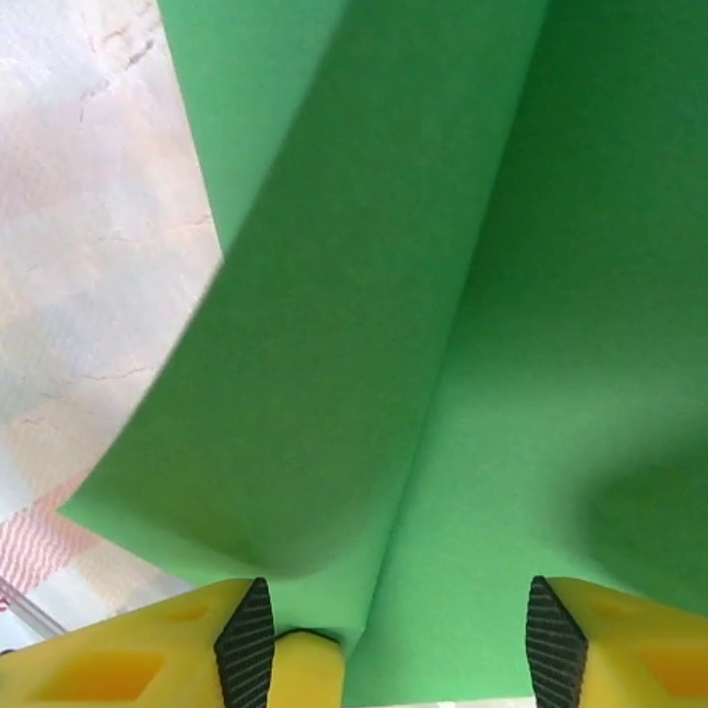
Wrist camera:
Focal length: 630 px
How far do I need to slide sideways to line up with the paper at (x=672, y=377) (m)? Return JSON. Use signs: + is right.
Answer: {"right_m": 0.032}
Homework: in the wrist camera image, how far above or below the gripper axis is the paper at (x=672, y=377) (m)? Return JSON. Count down as positive.
Answer: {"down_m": -0.039}
